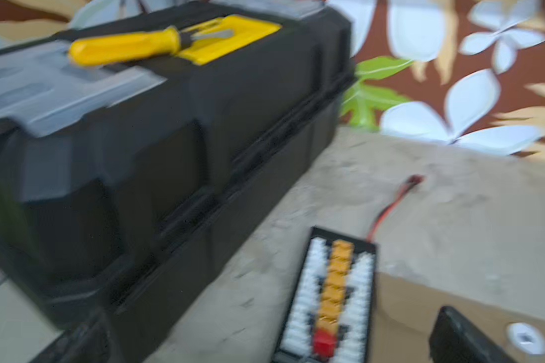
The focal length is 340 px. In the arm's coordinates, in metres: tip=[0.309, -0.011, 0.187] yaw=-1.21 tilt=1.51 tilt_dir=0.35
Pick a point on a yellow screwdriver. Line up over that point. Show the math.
Yellow screwdriver: pixel (125, 43)
Spot straight below the gripper: below the picture
Gap right in the picture: about -0.104 m
Gap up in the picture: about 0.173 m
Picture right, in the arm's axes = (cos(yaw), sin(yaw)) = (cos(-1.21), sin(-1.21)) = (0.353, -0.936)
Picture up, in the arm's axes = (-sin(yaw), cos(yaw)) = (0.936, 0.353)
Move = gap right * picture right + gap up * picture up = -0.104 * (0.353, -0.936) + 0.173 * (0.936, 0.353) = (0.125, 0.158) m
Goal = tip + move = (0.309, -0.011) + (0.125, 0.158) = (0.434, 0.147) m
Distance to move = sqrt(0.125^2 + 0.158^2) = 0.201 m
Lined up before the move (within 0.02 m)? 0.201 >= 0.02, so no
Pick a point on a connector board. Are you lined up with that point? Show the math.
Connector board: pixel (328, 309)
Spot straight below the gripper: below the picture
Gap right in the picture: about 0.051 m
Gap up in the picture: about 0.107 m
Picture right, in the arm's axes = (cos(yaw), sin(yaw)) = (cos(-1.21), sin(-1.21)) = (0.353, -0.936)
Picture up, in the arm's axes = (-sin(yaw), cos(yaw)) = (0.936, 0.353)
Move = gap right * picture right + gap up * picture up = 0.051 * (0.353, -0.936) + 0.107 * (0.936, 0.353) = (0.118, -0.010) m
Goal = tip + move = (0.309, -0.011) + (0.118, -0.010) = (0.427, -0.021) m
Distance to move = sqrt(0.118^2 + (-0.010)^2) = 0.118 m
Lined up (within 0.02 m)? 0.118 >= 0.02, so no
